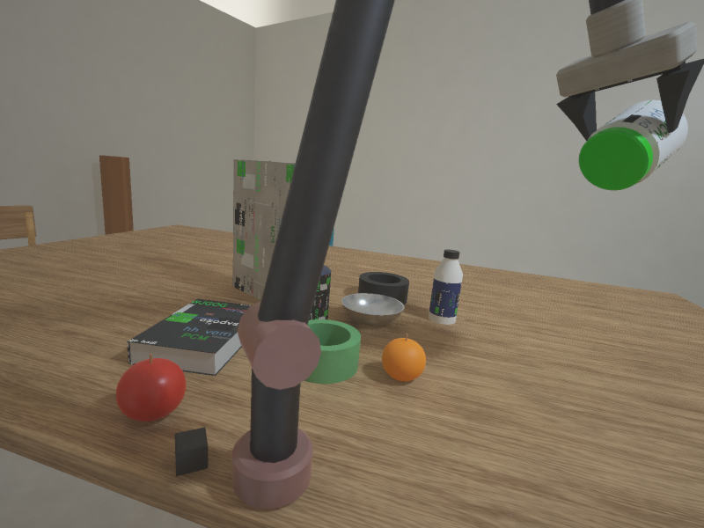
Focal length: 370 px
Q: The book at pixel [193, 337] — depth?
A: ~51.4 centimetres
Q: Say which is more distant from the camera: the block at pixel [191, 451] or the jar at pixel [630, 147].
A: the jar
Q: In this picture, how far from the camera is the spot at [282, 284]?
A: ~27.5 centimetres
Q: Pick the farther one: the spot at [268, 481] or the spot at [265, 189].
A: the spot at [265, 189]
Q: How far off is the spot at [68, 462] from whoever took this picture?
A: ~34.8 centimetres
